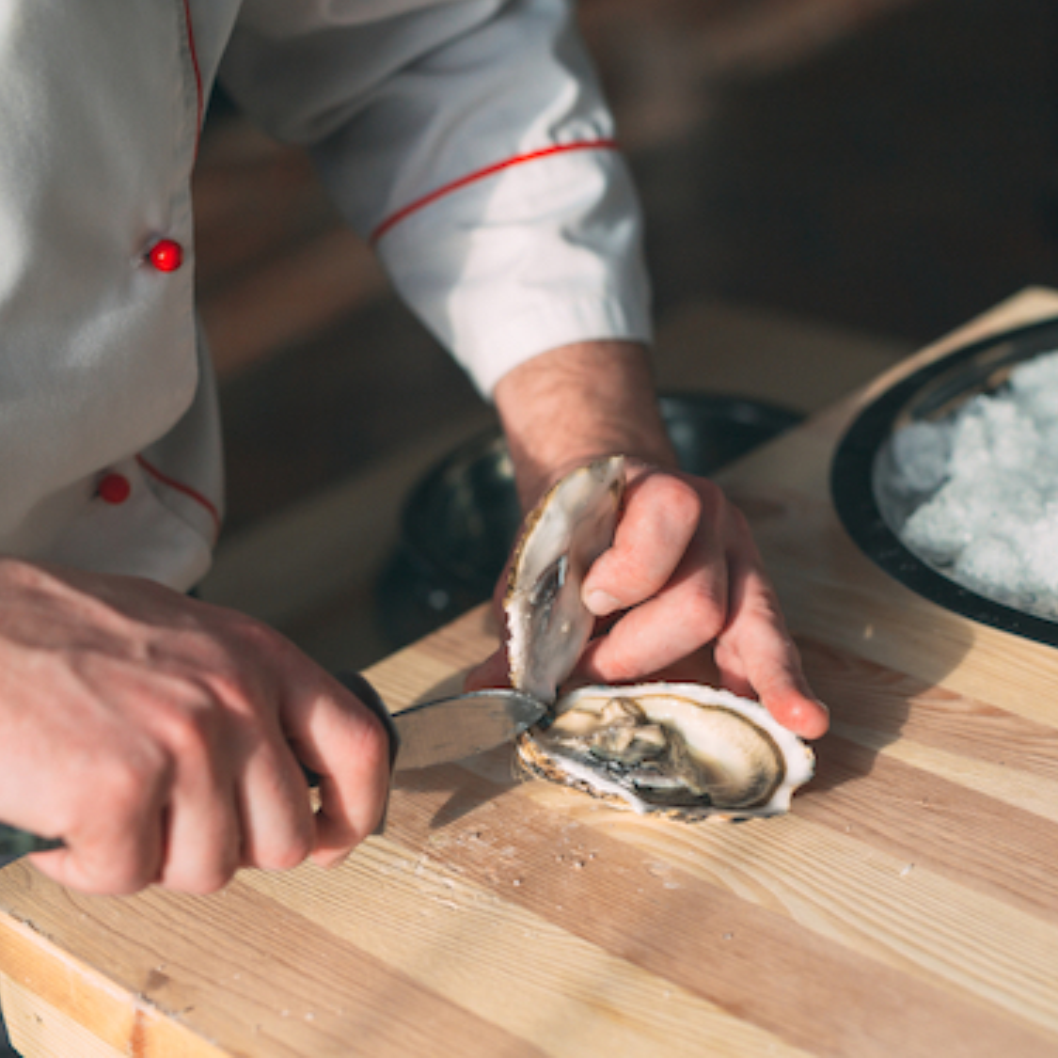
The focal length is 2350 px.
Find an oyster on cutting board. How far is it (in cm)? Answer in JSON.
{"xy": [627, 718], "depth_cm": 75.8}
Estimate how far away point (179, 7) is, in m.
0.787
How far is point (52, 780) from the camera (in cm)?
62.9
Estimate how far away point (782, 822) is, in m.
0.727
